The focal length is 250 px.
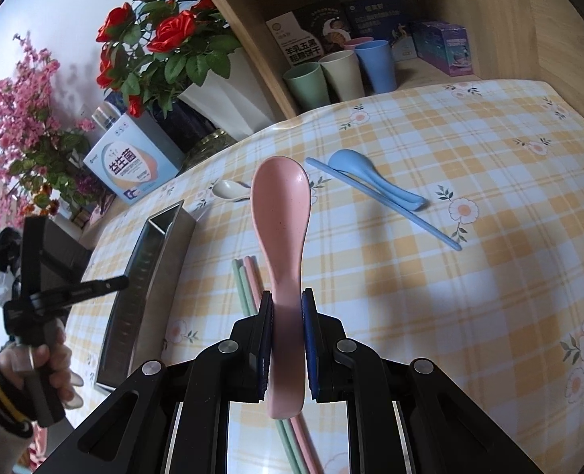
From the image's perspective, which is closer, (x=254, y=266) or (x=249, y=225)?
(x=254, y=266)

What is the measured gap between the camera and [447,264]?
0.168 meters

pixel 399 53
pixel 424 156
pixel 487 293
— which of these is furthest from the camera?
pixel 399 53

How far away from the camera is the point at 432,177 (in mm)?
222

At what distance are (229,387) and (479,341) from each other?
163 mm

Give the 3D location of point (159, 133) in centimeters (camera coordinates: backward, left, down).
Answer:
(-55.6, 35.2, -27.9)

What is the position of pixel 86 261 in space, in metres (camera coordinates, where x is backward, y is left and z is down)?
(-0.712, 0.795, 0.093)

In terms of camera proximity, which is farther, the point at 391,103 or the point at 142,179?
the point at 142,179

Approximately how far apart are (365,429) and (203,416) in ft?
0.132

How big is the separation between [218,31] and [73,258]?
89.9 cm

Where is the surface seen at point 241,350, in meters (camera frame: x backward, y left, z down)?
(-0.077, 0.017, 0.039)

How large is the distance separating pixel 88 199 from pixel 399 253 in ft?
4.062

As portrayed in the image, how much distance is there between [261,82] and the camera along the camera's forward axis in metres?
0.382

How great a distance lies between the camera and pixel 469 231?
0.173m

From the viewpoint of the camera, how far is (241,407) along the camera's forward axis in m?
0.167

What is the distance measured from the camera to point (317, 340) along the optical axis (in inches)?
3.24

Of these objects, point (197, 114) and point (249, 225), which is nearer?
point (249, 225)

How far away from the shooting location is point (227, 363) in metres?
0.071

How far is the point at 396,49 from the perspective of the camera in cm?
46.9

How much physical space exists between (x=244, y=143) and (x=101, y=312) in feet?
1.411

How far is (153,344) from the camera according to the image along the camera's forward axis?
9.05 inches

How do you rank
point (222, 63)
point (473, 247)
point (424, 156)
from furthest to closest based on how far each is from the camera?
point (222, 63) → point (424, 156) → point (473, 247)

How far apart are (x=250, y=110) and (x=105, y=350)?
17.63 inches
